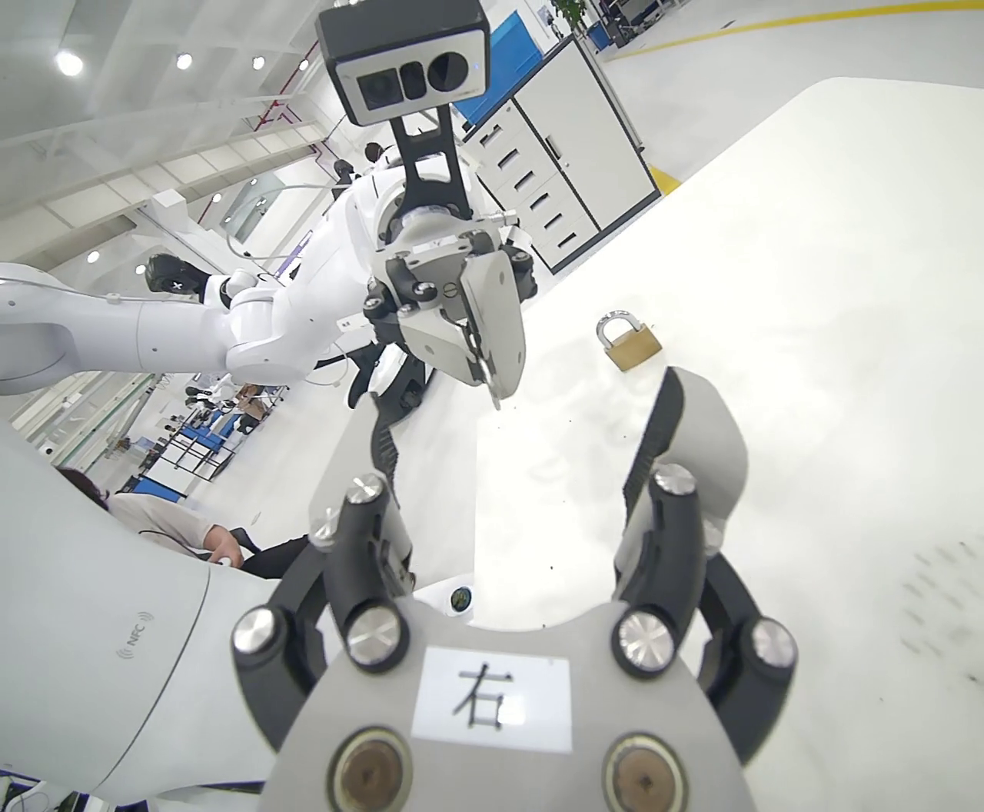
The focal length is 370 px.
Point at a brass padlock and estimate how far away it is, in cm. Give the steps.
Pixel: (636, 345)
Edges: (605, 352), (644, 324)
Size in pixels = √((644 - 605)² + (352 - 324)²) = 48 px
Real size ≈ 4.2 cm
Depth = focal length × real size / size in pixels = 370 × 4.2 / 48 = 32.4 cm
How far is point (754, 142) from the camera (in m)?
0.428
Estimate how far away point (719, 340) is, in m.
0.303
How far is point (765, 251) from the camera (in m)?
0.322
